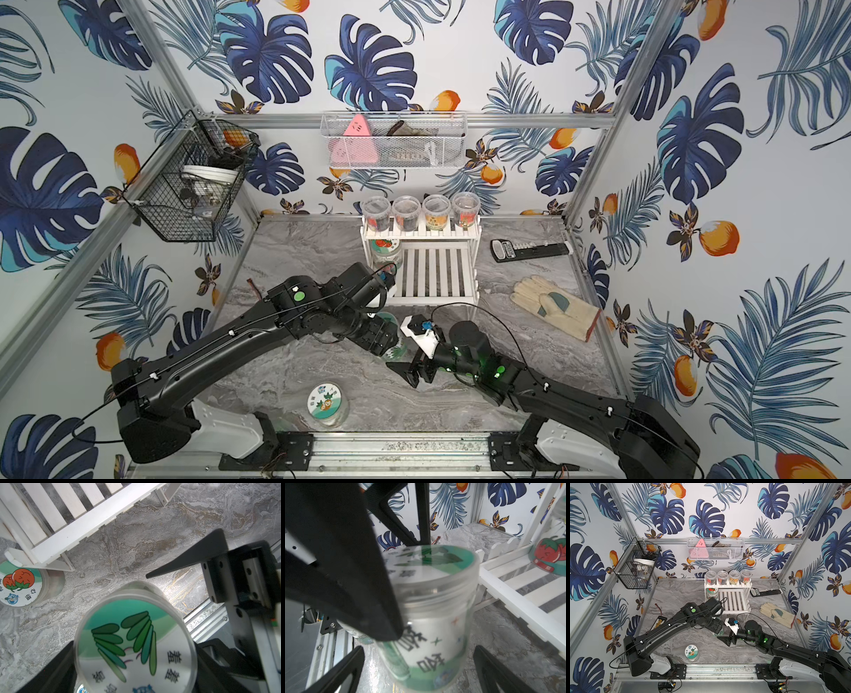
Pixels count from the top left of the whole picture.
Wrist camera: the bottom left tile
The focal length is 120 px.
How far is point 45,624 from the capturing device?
0.890 feet

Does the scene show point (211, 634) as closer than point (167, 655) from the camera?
No

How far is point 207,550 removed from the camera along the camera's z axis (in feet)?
0.362

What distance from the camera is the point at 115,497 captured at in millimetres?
154

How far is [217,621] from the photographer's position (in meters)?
0.367

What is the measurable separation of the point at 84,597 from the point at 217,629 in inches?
15.20

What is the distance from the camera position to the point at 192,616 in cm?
34.9

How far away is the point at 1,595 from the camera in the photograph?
0.176m

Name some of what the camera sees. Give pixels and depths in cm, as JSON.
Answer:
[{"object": "grey marble tabletop", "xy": [175, 592], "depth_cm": 33.4}]

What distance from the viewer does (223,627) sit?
14.64 inches

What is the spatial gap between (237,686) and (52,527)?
0.217 m

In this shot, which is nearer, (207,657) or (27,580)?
(207,657)

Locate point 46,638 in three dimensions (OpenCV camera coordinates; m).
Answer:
(-0.227, 0.114, 0.275)

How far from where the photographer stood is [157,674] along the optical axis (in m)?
0.093

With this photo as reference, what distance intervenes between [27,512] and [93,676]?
195mm

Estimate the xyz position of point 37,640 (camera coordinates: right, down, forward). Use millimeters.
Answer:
(-247, 117, 271)

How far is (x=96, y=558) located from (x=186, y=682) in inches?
10.79

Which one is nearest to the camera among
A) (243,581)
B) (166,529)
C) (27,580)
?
(243,581)
